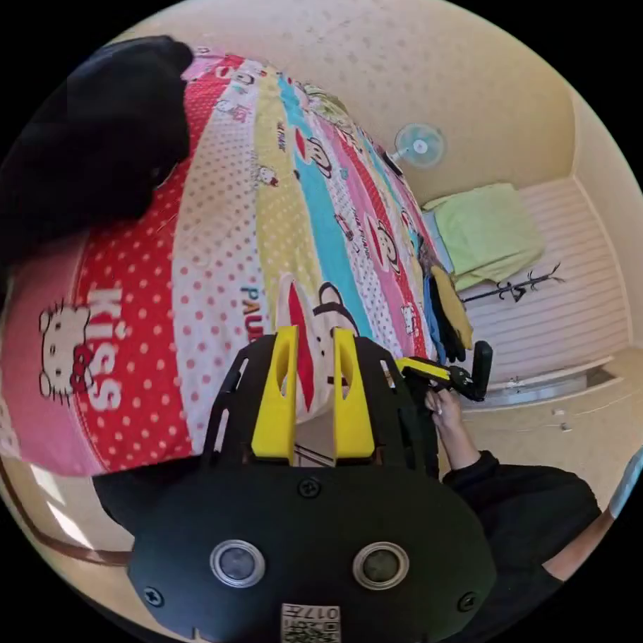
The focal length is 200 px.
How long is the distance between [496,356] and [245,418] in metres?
2.480

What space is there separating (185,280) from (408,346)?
0.441 m

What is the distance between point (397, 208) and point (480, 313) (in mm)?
1728

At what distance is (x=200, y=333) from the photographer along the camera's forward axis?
0.154 meters

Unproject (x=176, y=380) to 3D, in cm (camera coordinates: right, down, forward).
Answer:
(-11.7, 4.6, 13.0)

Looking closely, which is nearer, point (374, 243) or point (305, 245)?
point (305, 245)

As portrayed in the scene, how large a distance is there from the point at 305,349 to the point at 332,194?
0.377 m

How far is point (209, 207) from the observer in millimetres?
189

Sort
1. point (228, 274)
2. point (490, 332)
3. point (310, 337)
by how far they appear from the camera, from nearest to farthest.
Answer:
point (228, 274)
point (310, 337)
point (490, 332)

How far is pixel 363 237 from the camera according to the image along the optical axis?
1.474ft

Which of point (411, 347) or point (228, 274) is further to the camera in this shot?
point (411, 347)

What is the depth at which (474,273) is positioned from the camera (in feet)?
5.049

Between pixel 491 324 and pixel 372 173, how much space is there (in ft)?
6.437

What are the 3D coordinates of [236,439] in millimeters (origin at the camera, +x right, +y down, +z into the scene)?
(-31, 42, 59)

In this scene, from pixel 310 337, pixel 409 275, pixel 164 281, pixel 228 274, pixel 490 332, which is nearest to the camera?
pixel 164 281

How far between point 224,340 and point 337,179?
19.94 inches

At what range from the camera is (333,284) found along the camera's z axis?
1.008ft

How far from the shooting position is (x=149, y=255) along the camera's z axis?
135mm

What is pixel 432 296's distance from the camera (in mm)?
655

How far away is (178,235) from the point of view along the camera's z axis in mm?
157

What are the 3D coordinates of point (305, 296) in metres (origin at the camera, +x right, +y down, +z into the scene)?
(-0.020, -0.033, 0.257)

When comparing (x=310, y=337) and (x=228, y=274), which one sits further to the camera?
(x=310, y=337)

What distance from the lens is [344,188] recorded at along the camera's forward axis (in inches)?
18.28
